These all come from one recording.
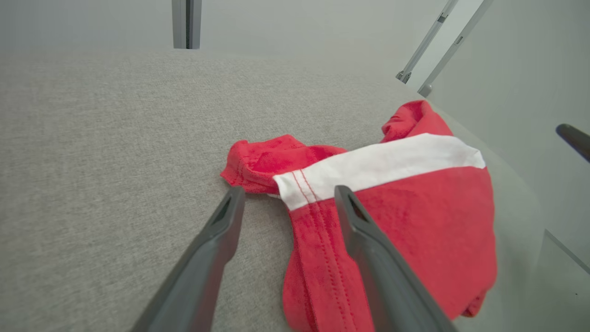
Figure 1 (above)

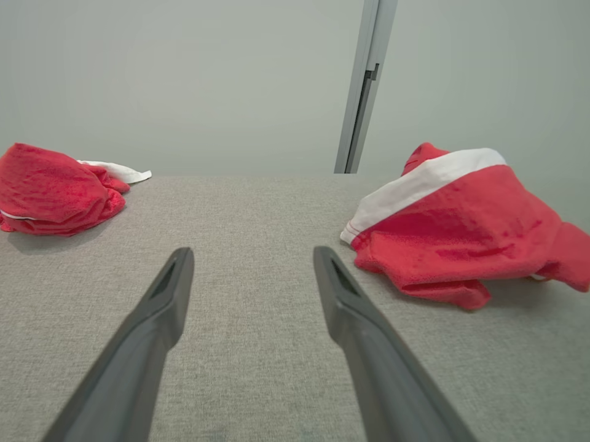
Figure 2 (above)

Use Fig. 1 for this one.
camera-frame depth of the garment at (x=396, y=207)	13.3cm.
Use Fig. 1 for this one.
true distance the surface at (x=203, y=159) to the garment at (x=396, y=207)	13.4cm.
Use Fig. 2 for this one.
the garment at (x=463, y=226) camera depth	23.0cm.
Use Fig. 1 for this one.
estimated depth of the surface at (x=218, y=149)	17.8cm.
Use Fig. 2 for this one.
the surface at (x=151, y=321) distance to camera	7.1cm.
